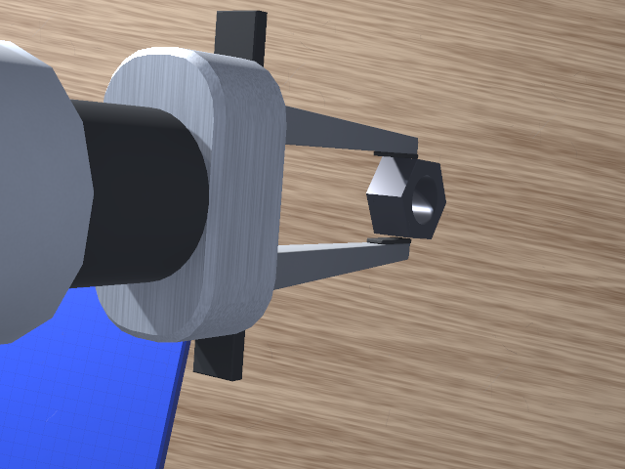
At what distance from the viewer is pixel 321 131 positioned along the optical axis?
39.1 cm

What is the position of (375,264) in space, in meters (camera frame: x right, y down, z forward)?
(0.025, 0.012, 0.434)

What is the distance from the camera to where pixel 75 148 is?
264 millimetres

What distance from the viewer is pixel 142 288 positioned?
340 mm

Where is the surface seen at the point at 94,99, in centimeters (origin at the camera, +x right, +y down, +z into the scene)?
(-27.4, -17.0, 138.7)

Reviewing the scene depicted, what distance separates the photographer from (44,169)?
25.4cm

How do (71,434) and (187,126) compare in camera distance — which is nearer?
(187,126)

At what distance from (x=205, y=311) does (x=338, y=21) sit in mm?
1107

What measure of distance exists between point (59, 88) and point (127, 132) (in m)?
0.034

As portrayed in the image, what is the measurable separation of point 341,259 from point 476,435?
98.6 cm

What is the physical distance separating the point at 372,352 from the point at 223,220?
1.049 meters

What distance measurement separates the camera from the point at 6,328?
26.9 centimetres

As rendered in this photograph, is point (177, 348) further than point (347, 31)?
No

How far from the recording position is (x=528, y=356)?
1.357m

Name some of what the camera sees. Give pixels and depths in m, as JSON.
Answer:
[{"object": "nut", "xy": [398, 195], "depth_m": 0.440}]

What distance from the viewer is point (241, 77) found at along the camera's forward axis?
33.3cm

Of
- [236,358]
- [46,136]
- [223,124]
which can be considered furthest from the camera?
[236,358]

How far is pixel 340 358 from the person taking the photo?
1.359 meters
